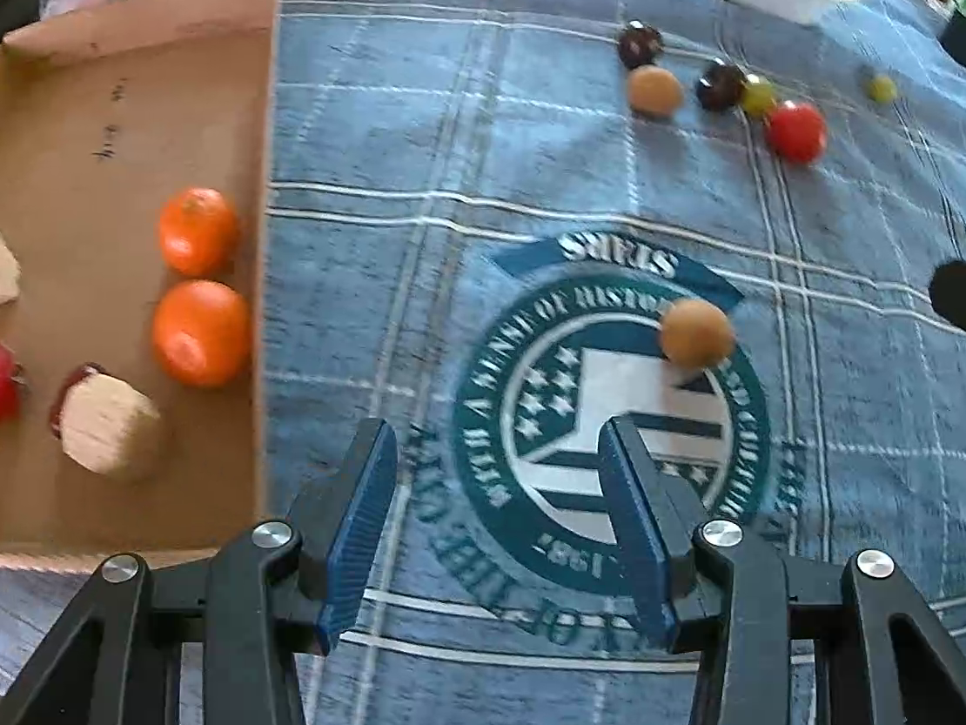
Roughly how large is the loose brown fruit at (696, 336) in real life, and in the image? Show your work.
Real size ~ 2.6 cm
Opposite edges: (683, 298), (707, 368)
Size in pixels = sqrt((707 - 683)**2 + (368 - 298)**2) = 74 px
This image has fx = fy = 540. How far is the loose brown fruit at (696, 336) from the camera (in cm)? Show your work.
Distance = focal length * real size / size in pixels = 540 * 2.6 / 74 = 19.0 cm
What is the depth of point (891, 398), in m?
0.190
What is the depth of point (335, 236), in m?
0.211
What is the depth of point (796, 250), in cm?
22.6
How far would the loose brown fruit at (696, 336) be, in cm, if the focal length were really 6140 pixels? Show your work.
Distance = focal length * real size / size in pixels = 6140 * 2.6 / 74 = 215.7 cm
